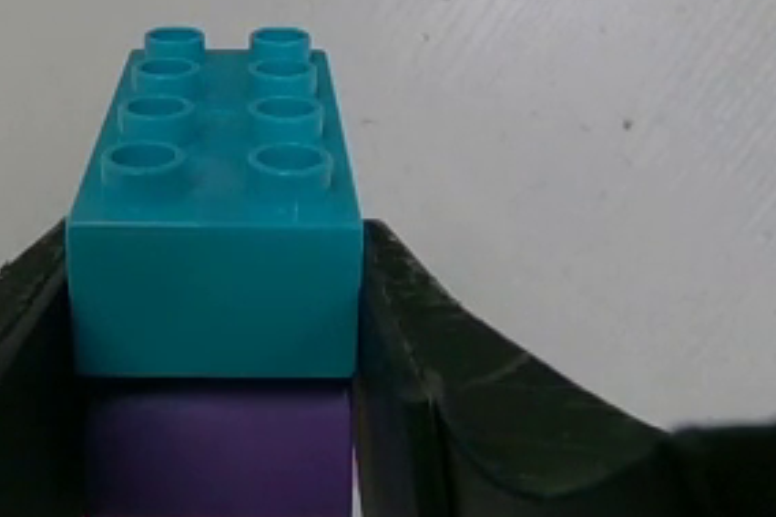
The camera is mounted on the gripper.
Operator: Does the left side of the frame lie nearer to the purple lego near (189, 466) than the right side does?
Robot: yes
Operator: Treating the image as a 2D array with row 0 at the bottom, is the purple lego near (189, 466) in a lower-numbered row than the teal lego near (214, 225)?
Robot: yes
